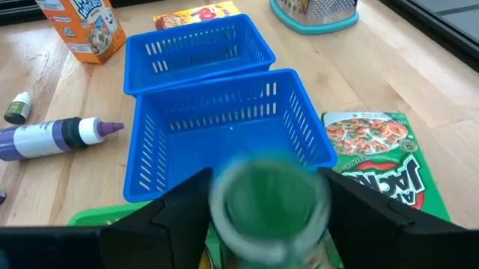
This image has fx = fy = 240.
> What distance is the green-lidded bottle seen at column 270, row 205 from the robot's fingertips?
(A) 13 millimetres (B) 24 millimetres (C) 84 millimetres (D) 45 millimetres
(B) 24 millimetres
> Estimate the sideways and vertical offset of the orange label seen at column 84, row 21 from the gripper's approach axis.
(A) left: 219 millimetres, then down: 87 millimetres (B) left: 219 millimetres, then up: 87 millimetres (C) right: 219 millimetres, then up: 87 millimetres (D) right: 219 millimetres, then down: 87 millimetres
(B) left: 219 millimetres, then up: 87 millimetres
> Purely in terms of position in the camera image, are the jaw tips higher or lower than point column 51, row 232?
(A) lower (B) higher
(B) higher
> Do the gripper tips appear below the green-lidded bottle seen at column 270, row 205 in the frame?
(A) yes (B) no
(B) no
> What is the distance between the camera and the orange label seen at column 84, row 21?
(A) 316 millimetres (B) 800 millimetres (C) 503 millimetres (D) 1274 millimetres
(A) 316 millimetres
